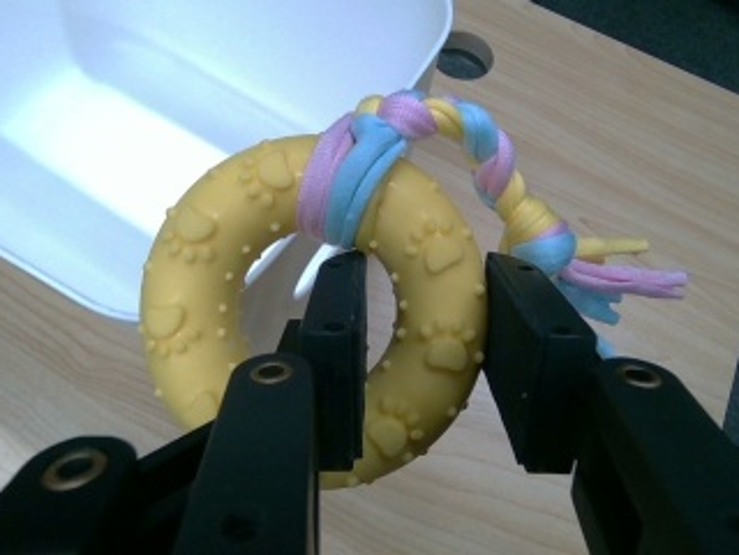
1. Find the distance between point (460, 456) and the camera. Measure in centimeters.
26.9 centimeters or so.
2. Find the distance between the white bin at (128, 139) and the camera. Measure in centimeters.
32.7 centimeters or so.
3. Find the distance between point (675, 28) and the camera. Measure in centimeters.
130.3 centimeters or so.
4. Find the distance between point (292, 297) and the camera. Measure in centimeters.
20.5 centimeters or so.
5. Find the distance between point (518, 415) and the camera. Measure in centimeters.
8.0 centimeters or so.
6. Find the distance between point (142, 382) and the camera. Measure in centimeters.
27.6 centimeters or so.
